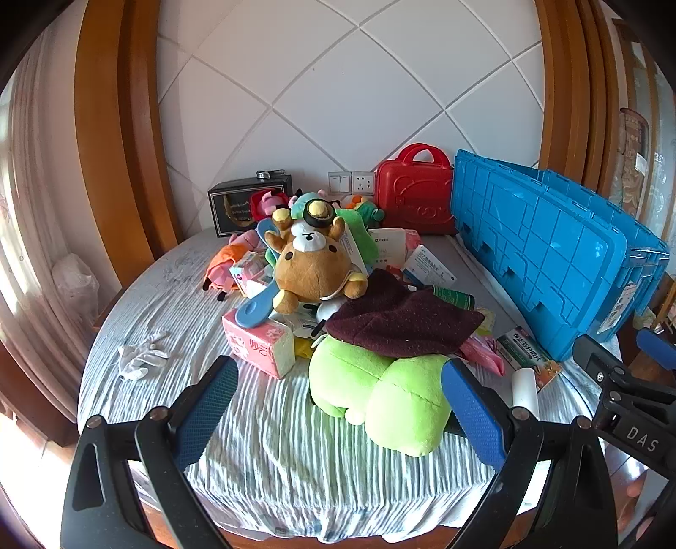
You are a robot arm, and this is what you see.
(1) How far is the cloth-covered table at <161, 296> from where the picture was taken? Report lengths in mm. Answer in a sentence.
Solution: The distance between the lens and the cloth-covered table at <161, 296> is 581 mm.
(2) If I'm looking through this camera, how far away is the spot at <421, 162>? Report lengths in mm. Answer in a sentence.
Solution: The range from the camera to the spot at <421, 162> is 749 mm.
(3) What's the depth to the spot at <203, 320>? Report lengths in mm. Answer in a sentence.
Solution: The spot at <203, 320> sits 515 mm from the camera.
